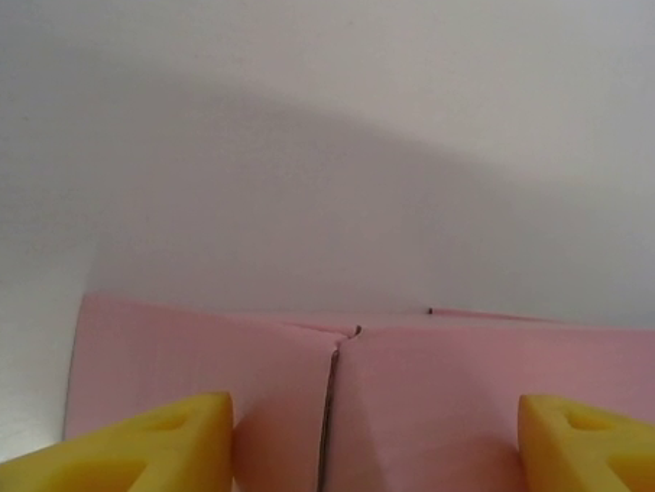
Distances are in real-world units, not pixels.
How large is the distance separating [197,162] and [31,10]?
5.8cm

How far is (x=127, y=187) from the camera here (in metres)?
0.163

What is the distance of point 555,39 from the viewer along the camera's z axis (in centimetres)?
32.0

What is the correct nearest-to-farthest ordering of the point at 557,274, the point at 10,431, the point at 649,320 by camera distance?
1. the point at 10,431
2. the point at 557,274
3. the point at 649,320

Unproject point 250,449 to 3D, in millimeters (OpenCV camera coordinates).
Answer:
(-12, 32, 93)

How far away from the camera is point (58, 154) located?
0.151m

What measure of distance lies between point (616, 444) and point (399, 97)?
0.186 m

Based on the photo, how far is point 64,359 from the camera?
15.6 centimetres

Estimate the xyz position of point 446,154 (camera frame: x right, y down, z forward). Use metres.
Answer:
(0.055, -0.042, 0.257)

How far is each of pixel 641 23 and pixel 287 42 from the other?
0.347 metres

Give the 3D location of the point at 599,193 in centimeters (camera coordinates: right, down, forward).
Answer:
(18.4, -3.5, 36.8)

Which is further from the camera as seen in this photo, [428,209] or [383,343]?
[428,209]

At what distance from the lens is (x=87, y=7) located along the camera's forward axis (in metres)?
0.152

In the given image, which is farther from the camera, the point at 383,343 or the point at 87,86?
the point at 87,86

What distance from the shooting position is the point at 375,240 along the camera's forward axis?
0.229 meters

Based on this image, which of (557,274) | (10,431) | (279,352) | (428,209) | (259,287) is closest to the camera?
(279,352)

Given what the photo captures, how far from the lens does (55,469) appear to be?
0.073m

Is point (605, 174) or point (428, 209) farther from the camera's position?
point (605, 174)

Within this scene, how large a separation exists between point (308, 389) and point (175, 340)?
0.043 metres

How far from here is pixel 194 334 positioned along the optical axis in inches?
4.50

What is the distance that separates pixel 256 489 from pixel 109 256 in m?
0.093

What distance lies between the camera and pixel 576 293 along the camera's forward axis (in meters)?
0.350

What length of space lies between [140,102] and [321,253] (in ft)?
0.271
